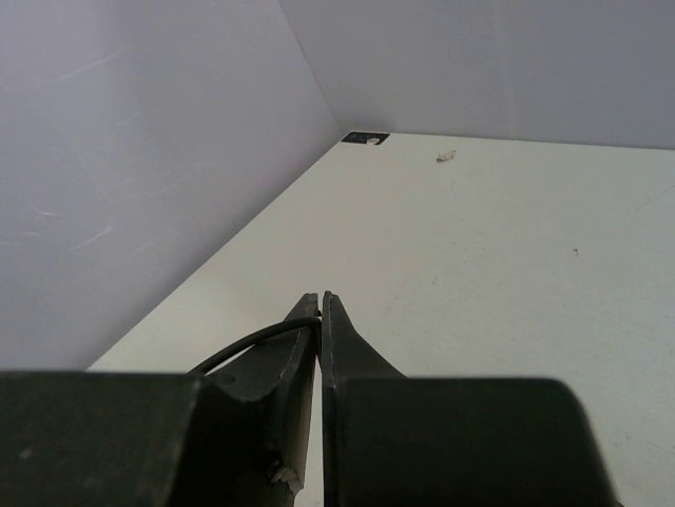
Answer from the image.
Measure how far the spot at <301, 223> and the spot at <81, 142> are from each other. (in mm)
331 mm
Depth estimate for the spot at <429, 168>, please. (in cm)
61.3 cm
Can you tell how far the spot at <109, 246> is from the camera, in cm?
63.1 cm
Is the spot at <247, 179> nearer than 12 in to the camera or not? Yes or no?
no
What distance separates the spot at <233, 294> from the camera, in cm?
60.1 cm
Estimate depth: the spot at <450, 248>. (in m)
0.477 m
